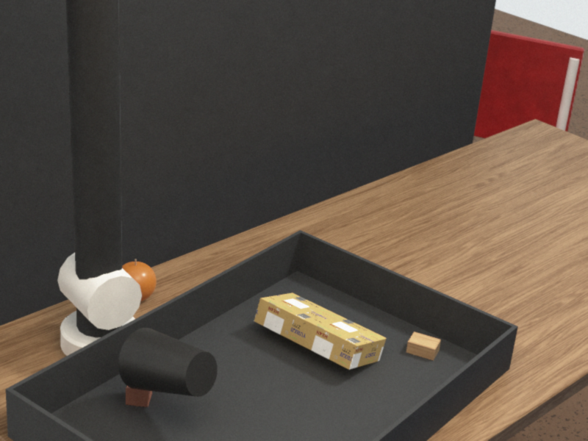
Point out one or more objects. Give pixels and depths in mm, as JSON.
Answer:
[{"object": "block", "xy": [423, 345], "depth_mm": 1684}, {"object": "box", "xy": [320, 330], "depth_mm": 1633}]

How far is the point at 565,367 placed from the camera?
1.706 meters

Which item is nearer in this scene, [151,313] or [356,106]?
[151,313]

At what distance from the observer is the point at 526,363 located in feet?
5.600

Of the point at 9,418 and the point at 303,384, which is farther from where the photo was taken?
the point at 303,384

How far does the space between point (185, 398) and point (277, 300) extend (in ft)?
0.725

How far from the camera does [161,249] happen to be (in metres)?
2.109

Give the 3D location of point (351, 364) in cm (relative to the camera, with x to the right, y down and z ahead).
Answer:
(8.1, 20.1, 160.7)

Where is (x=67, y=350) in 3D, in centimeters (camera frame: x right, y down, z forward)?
(-31.9, 18.4, 162.0)

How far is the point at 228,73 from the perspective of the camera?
2055 mm

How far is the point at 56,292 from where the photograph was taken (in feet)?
6.448

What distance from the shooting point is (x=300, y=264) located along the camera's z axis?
1.880 meters

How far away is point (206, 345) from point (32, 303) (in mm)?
408

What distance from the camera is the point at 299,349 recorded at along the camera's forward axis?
5.537 ft

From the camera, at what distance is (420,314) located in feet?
5.755

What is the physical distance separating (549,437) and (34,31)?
1889 millimetres

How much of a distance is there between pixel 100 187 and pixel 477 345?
60.7cm

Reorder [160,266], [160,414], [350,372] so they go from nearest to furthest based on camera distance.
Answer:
[160,414]
[350,372]
[160,266]
